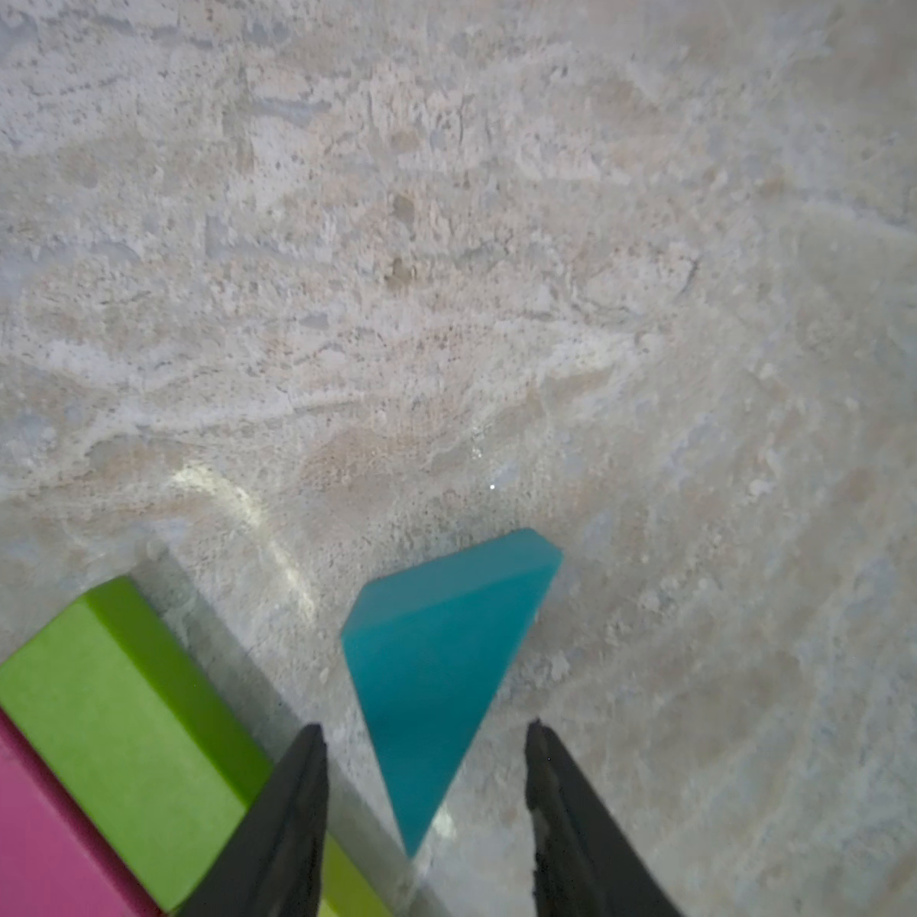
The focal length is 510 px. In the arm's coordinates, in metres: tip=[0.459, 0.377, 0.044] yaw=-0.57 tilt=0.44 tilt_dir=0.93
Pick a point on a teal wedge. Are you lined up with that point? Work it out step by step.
Teal wedge: at (435, 667)
Where the gripper would land: (436, 739)
Gap right in the picture: about 0.000 m
Gap up in the picture: about 0.013 m
Picture right, in the arm's axes = (cos(yaw), sin(yaw)) = (cos(-0.57), sin(-0.57)) = (0.842, -0.540)
Picture up, in the arm's axes = (-sin(yaw), cos(yaw)) = (0.540, 0.842)
Move = gap right * picture right + gap up * picture up = 0.000 * (0.842, -0.540) + 0.013 * (0.540, 0.842) = (0.007, 0.011) m
Goal = tip + move = (0.459, 0.377) + (0.007, 0.011) = (0.466, 0.388) m
Length of the move = sqrt(0.007^2 + 0.011^2) = 0.013 m
Lined up (within 0.02 m)? 0.013 < 0.02, so yes
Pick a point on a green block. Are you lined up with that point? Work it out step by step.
Green block: at (115, 698)
Where the gripper would land: (436, 739)
Gap right in the picture: about -0.067 m
Gap up in the picture: about 0.003 m
Picture right, in the arm's axes = (cos(yaw), sin(yaw)) = (cos(-0.57), sin(-0.57)) = (0.842, -0.540)
Picture up, in the arm's axes = (-sin(yaw), cos(yaw)) = (0.540, 0.842)
Move = gap right * picture right + gap up * picture up = -0.067 * (0.842, -0.540) + 0.003 * (0.540, 0.842) = (-0.055, 0.039) m
Goal = tip + move = (0.459, 0.377) + (-0.055, 0.039) = (0.404, 0.416) m
Length of the move = sqrt((-0.055)^2 + 0.039^2) = 0.067 m
Lined up (within 0.02 m)? 0.067 >= 0.02, so no
